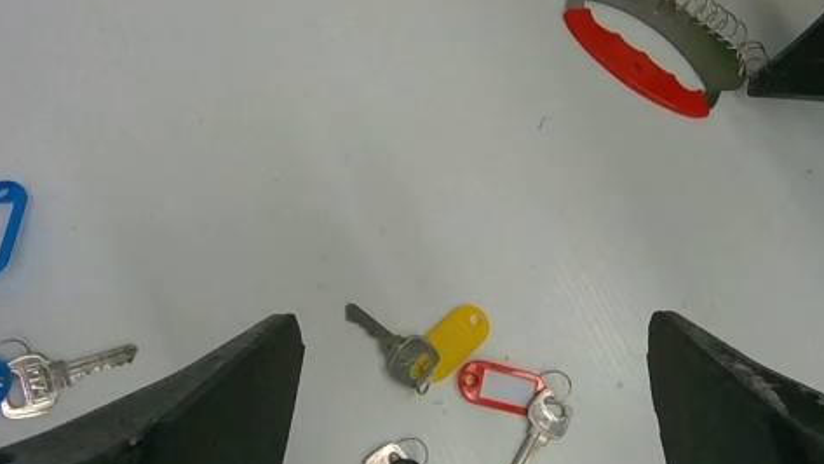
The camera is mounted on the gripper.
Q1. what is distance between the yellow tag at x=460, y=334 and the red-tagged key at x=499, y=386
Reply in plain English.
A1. My estimate is 3.3 centimeters.

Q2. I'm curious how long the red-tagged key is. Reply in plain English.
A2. 4.1 centimeters or so.

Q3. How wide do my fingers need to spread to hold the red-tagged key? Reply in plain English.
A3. It's about 2.3 centimeters across.

